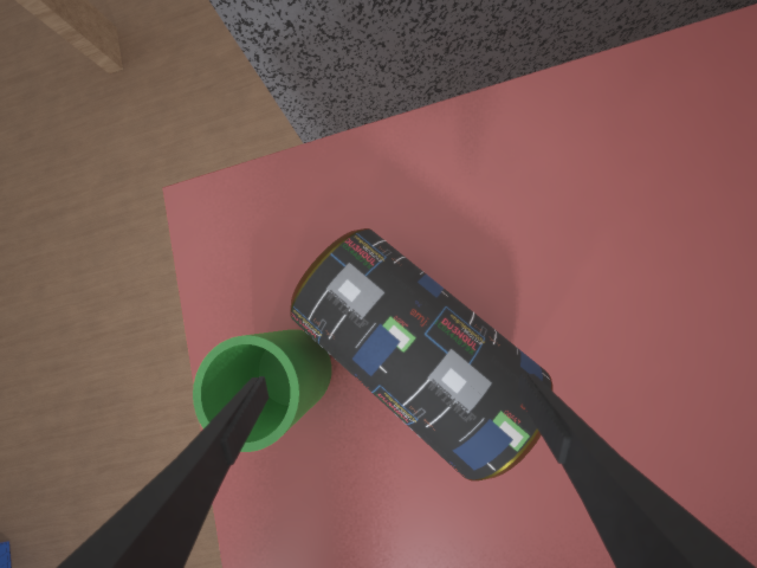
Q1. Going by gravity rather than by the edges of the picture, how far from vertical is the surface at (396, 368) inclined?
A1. 72°.

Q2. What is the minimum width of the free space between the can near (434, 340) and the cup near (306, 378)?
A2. 1 cm.

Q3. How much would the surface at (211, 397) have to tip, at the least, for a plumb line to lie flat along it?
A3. 0°.

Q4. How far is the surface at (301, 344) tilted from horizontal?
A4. 90°.

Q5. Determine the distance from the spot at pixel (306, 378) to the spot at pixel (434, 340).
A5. 7 cm.

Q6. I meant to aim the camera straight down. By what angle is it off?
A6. 9°.

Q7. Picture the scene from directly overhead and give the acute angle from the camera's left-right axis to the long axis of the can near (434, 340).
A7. 40°.

